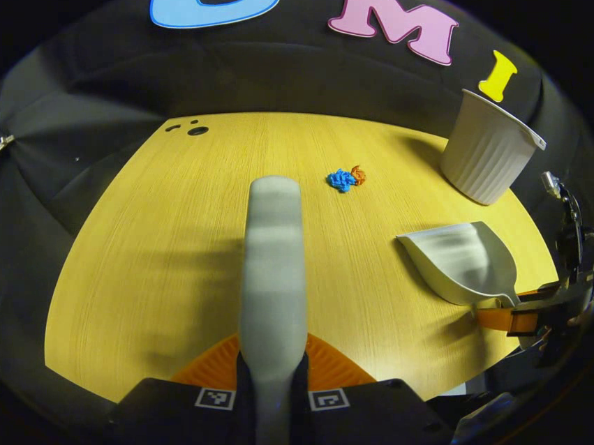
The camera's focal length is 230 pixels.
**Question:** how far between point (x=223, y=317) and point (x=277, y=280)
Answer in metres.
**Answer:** 0.14 m.

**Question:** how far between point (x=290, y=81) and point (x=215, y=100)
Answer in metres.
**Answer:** 0.22 m.

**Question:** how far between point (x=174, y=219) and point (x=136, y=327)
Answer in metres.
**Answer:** 0.18 m.

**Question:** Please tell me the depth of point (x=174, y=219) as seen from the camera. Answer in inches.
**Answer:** 12 in.

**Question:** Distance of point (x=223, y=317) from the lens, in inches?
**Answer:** 8 in.

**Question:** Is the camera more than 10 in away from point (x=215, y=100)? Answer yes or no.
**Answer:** Yes.

